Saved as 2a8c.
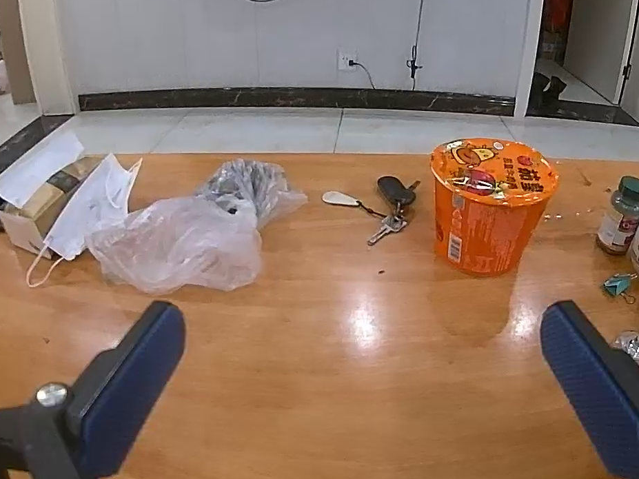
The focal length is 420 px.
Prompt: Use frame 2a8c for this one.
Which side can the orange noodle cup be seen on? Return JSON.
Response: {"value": "right"}

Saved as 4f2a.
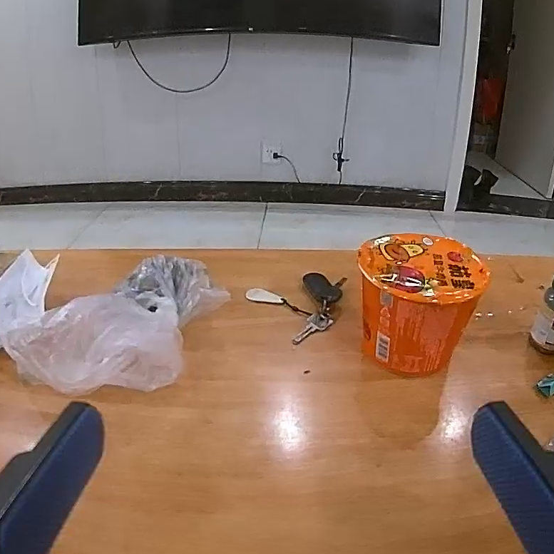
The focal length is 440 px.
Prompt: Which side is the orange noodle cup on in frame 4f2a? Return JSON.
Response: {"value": "right"}

